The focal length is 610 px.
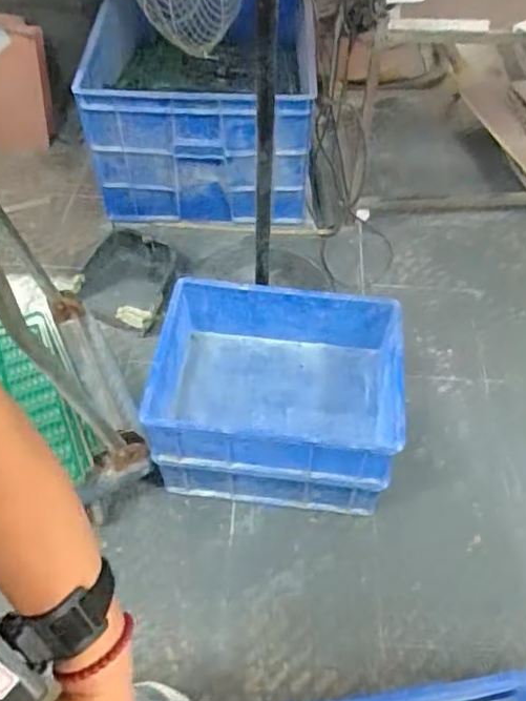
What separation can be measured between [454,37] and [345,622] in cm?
138.3

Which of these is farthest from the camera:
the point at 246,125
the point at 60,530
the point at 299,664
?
the point at 246,125

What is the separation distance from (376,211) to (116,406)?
1.048 metres

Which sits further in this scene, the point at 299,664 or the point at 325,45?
the point at 325,45

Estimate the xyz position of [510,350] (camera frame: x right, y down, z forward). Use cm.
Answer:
(67.4, -0.1, 162.7)

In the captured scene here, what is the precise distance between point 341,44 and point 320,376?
1.091 m

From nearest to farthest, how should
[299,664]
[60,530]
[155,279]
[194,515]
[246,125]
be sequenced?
[60,530]
[299,664]
[194,515]
[246,125]
[155,279]

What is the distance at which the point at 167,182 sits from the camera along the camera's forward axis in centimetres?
175.7

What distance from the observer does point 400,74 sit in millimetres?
2240

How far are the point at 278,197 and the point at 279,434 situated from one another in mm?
921

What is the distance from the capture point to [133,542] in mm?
1341

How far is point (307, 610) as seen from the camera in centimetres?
126.4

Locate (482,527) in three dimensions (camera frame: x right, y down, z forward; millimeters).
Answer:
(483, 385, 1352)

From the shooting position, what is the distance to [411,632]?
123.1 cm

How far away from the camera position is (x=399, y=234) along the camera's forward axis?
6.213 feet

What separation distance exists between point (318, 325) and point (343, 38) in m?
1.005

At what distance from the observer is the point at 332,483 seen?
1256 mm

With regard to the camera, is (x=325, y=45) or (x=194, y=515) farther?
(x=325, y=45)

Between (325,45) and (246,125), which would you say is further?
(325,45)

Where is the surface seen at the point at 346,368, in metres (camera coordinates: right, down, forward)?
(0.194, 0.039, 1.398)

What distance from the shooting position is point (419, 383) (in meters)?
1.572

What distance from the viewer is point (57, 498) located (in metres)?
0.401

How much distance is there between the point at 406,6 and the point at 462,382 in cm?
92.8
